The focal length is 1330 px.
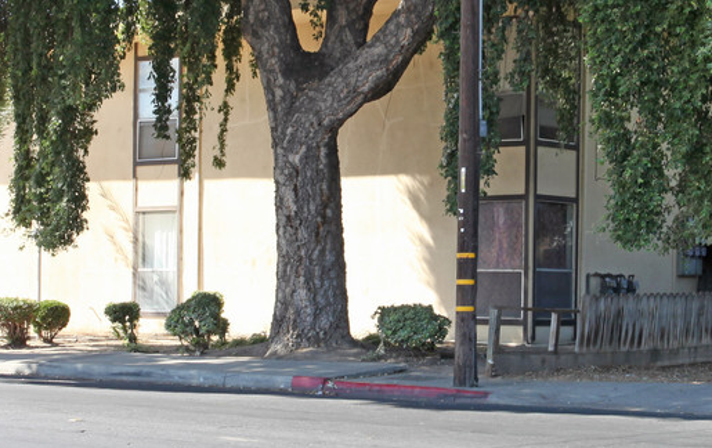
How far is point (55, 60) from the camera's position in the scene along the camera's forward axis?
2180cm

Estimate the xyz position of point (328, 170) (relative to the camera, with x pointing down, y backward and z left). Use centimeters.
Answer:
(-85, -2125, 44)

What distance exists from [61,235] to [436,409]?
9110mm

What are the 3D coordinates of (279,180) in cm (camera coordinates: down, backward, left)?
(-70, -2143, 123)

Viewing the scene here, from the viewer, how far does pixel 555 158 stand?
24798 millimetres

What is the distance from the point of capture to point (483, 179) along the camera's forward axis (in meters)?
21.2

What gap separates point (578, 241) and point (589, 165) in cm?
151

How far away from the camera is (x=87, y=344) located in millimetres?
26414

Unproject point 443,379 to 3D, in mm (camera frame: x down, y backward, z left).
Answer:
(2174, -18932, -1218)

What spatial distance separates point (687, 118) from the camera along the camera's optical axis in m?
17.3

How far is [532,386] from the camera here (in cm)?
1816

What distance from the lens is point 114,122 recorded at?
97.2 ft

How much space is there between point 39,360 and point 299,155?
18.8ft

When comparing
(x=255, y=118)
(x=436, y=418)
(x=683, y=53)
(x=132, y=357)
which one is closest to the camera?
(x=436, y=418)

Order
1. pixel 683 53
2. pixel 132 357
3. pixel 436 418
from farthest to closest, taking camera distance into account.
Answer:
pixel 132 357 > pixel 683 53 > pixel 436 418

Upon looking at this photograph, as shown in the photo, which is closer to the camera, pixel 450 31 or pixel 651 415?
pixel 651 415

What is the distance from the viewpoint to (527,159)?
2422 centimetres

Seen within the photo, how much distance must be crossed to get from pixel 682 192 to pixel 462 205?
290 cm

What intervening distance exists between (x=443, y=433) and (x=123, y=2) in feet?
42.9

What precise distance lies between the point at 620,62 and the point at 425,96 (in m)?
8.24

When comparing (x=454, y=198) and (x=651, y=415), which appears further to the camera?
(x=454, y=198)

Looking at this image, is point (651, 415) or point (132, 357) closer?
point (651, 415)

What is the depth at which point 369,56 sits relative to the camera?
2048 cm
